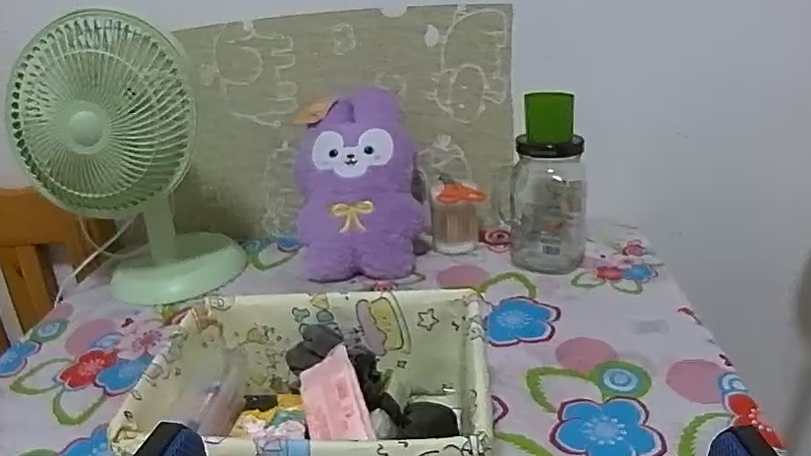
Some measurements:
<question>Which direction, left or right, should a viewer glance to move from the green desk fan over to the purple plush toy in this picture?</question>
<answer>right</answer>
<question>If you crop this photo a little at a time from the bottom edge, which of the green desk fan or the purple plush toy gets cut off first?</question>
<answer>the purple plush toy</answer>
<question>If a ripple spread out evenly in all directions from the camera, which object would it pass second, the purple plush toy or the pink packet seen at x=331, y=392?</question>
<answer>the purple plush toy</answer>
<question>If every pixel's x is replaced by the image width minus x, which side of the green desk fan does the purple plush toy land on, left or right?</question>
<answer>left</answer>
